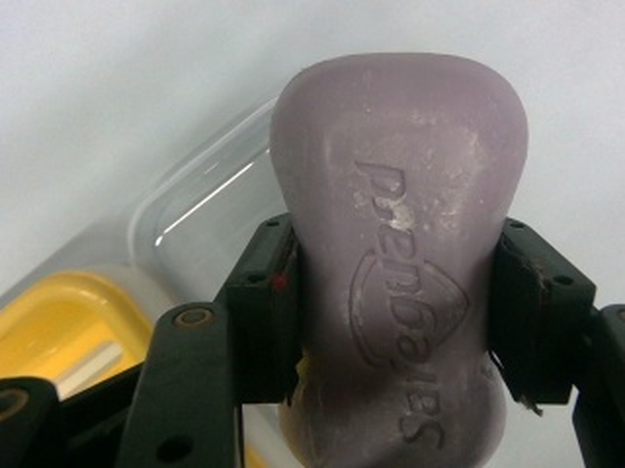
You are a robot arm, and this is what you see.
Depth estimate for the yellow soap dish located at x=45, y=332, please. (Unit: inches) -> 6.3 inches
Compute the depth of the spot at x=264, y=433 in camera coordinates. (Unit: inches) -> 6.7 inches
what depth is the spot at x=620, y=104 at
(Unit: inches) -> 5.9 inches
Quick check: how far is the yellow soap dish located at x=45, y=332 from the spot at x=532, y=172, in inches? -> 7.4 inches
